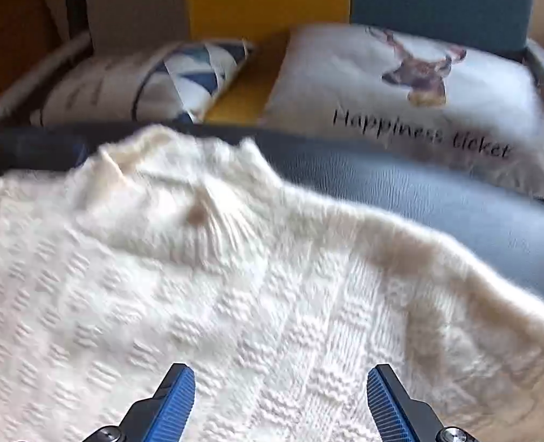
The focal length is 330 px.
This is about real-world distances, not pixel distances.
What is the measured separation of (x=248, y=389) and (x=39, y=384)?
0.414ft

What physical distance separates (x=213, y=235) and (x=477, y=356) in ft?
0.52

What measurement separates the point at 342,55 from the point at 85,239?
0.50 metres

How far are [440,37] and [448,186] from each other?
1.865 feet

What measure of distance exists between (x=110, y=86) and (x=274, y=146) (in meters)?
0.52

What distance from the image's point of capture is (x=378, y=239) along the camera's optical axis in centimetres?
18.1

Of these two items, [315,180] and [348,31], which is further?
[348,31]

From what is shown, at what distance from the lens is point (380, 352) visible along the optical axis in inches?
5.77

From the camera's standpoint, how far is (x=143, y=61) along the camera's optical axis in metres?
0.63

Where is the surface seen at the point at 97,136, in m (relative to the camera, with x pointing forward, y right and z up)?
(0.306, -0.180, 0.095)

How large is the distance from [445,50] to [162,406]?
653 millimetres

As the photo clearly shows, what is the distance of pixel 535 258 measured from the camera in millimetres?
180

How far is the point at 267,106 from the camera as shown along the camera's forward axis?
0.55m

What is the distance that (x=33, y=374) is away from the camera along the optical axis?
0.14 meters

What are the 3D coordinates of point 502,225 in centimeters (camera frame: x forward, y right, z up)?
(20.0, 16.6, 0.4)

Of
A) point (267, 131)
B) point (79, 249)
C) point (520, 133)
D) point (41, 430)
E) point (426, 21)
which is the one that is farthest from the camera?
point (426, 21)

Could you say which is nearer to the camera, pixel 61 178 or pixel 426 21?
pixel 61 178

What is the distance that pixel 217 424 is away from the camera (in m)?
0.13

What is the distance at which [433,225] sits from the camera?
202mm

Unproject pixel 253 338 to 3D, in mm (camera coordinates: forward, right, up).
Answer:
(155, -9, -57)

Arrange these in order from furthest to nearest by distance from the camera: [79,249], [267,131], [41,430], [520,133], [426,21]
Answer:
[426,21] → [520,133] → [267,131] → [79,249] → [41,430]

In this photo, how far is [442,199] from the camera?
216 mm

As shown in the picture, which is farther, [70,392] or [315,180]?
[315,180]
